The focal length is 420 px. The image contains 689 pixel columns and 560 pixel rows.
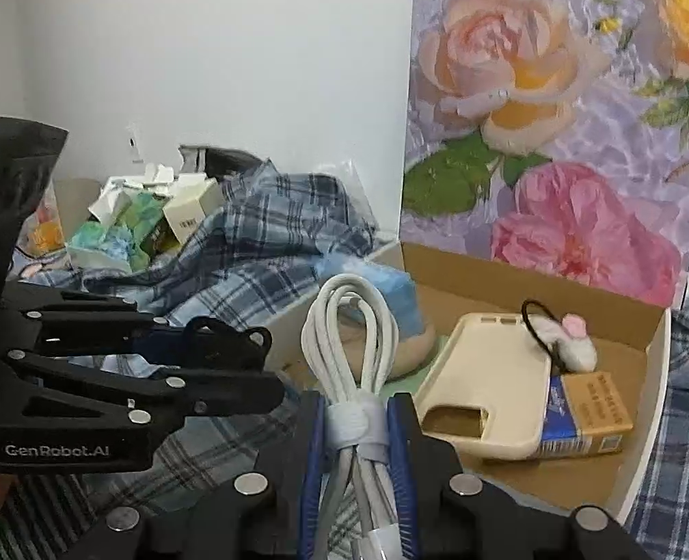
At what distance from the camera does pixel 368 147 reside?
0.510m

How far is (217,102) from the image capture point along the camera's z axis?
0.683 metres

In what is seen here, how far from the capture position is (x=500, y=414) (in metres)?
0.203

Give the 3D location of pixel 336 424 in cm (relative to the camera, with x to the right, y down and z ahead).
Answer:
(-0.2, 3.9, 10.9)

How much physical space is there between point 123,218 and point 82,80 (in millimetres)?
1094

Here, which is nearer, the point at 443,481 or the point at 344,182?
the point at 443,481

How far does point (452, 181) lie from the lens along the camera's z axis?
0.392m

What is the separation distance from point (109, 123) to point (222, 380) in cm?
121.7

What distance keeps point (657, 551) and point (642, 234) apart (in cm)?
23.8

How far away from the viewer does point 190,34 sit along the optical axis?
2.178ft

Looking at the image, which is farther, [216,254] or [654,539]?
[216,254]

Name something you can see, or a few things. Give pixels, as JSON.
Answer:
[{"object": "coiled white cable", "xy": [352, 387]}]

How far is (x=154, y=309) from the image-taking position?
0.367 m

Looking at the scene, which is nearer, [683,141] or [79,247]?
[683,141]

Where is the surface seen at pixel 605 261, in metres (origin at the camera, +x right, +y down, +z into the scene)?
(0.216, -0.017, 0.299)

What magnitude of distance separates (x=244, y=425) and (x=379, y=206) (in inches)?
14.15

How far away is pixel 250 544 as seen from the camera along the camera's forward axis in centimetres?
6.3

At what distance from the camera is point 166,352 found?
0.179 meters
